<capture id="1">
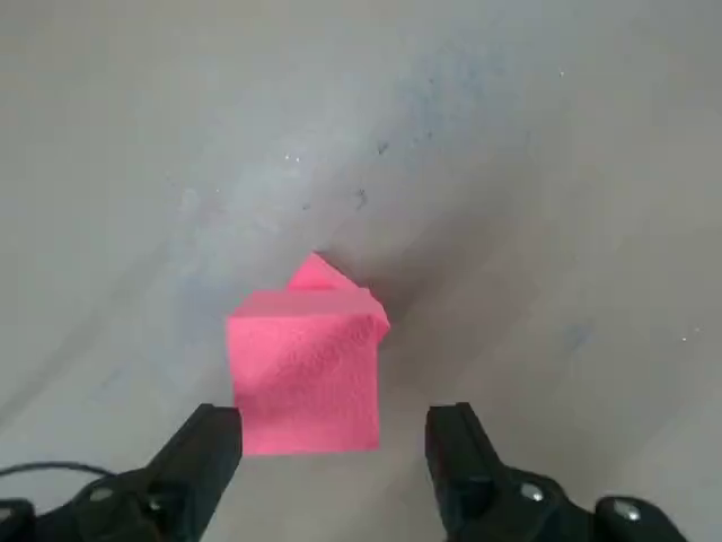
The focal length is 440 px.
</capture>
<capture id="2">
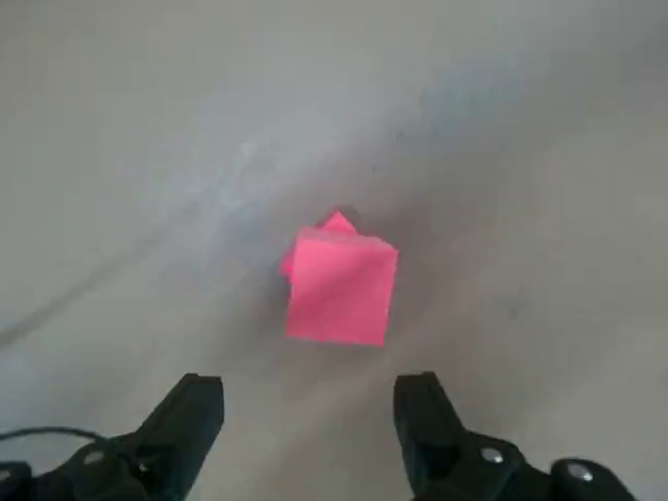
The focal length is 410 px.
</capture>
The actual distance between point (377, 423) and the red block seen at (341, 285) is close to 210 mm.
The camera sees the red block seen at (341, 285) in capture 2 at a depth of 238 mm.
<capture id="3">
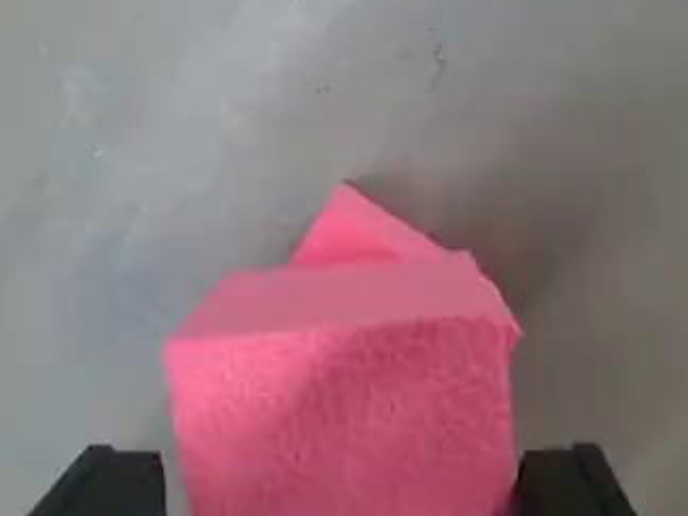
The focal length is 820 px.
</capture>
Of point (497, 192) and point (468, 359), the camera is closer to point (468, 359).
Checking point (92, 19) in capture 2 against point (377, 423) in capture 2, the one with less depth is point (92, 19) in capture 2.
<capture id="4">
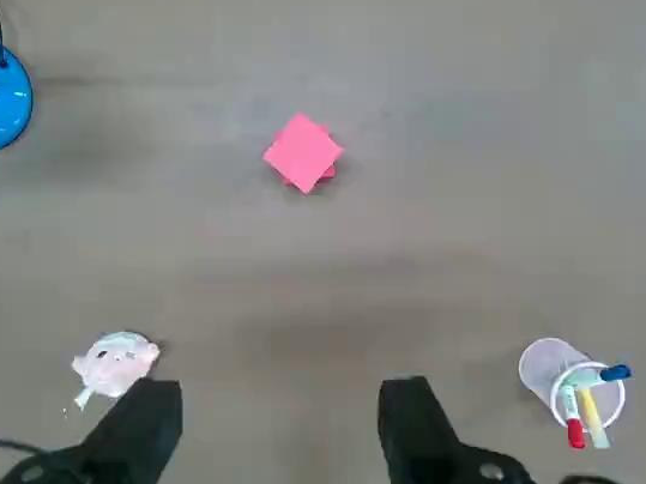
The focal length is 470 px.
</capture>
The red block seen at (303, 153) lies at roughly 478 mm from the camera.
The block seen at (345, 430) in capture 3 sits 145 mm from the camera.
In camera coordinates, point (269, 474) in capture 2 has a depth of 387 mm.
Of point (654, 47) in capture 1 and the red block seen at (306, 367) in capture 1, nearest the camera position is the red block seen at (306, 367) in capture 1.
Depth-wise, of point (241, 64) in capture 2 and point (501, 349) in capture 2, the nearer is point (241, 64) in capture 2.
